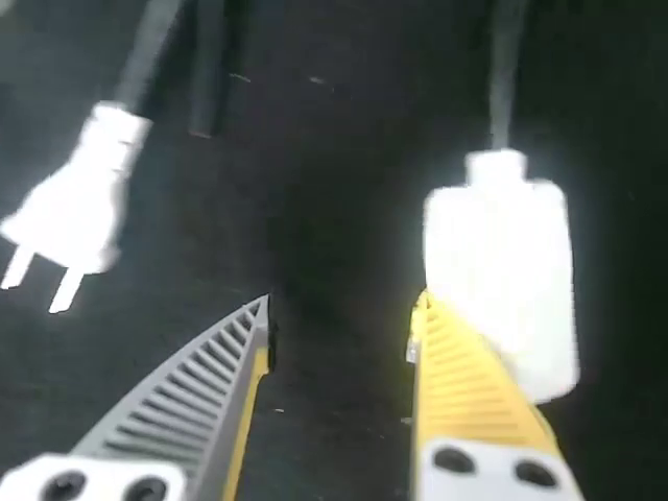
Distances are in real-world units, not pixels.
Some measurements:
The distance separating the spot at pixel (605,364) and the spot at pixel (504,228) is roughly 6 centimeters.
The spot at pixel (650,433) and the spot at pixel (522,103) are 11 centimeters apart.
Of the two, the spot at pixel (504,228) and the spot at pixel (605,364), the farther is the spot at pixel (605,364).
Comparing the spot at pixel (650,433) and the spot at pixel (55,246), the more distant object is the spot at pixel (650,433).
